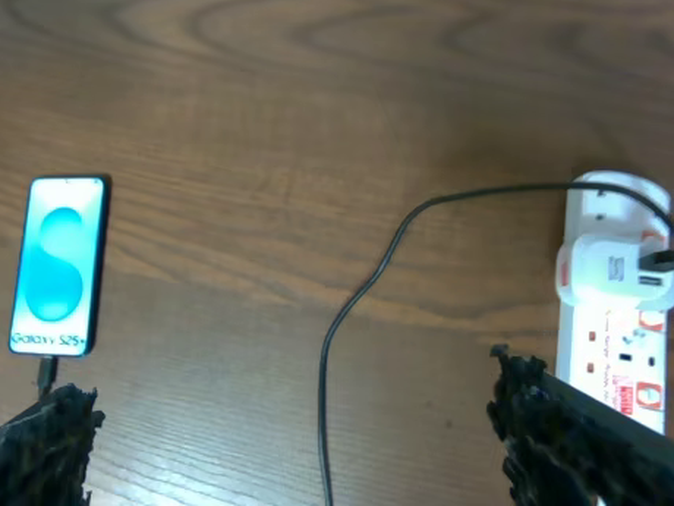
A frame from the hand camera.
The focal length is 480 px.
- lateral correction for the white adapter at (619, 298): Right.
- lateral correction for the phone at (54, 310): Left.
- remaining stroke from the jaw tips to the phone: 10.7 inches.
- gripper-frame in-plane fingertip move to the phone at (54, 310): 7.5 inches to the left and 6.0 inches down.
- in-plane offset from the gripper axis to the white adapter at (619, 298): 8.9 inches to the right and 3.6 inches down.
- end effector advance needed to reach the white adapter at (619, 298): 7.7 inches.
